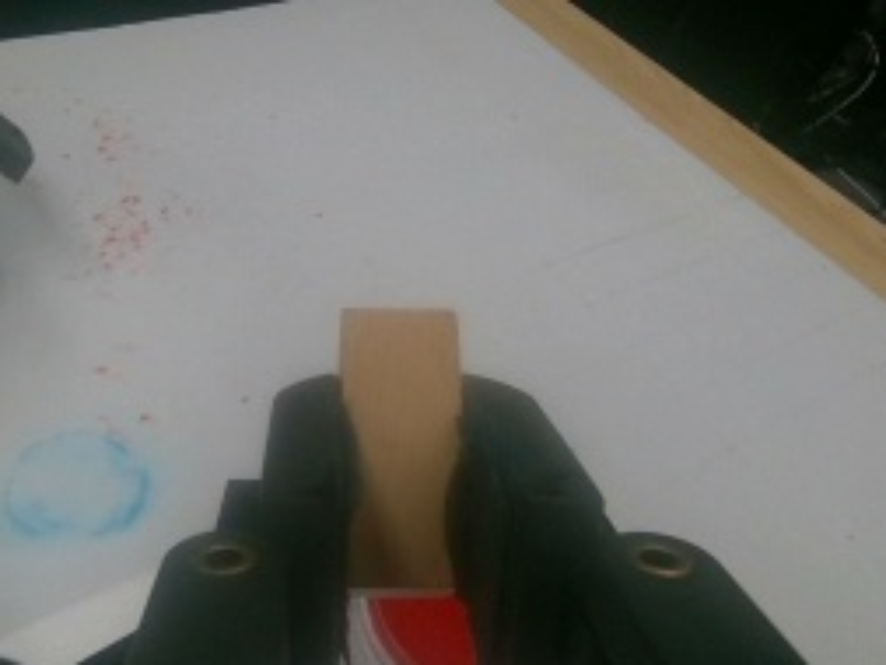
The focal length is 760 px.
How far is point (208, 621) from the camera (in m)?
0.06
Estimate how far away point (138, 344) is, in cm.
30.6
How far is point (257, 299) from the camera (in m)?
0.33
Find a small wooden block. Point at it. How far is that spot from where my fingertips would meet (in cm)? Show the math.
Where the fingertips would meet: pixel (395, 464), depth ≈ 11.2 cm
Small wooden block: pixel (400, 341), depth ≈ 9.8 cm
Ahead = object depth - fingertip depth = 9.8 - 11.2 = -1.4 cm
Right of the fingertips ≈ 0.0 cm
Down from the fingertips ≈ -1.7 cm
Straight-line distance = sqrt(ahead^2 + right^2 + down^2) = sqrt((-1.4)^2 + 0.0^2 + (-1.7)^2) = 2.2 cm
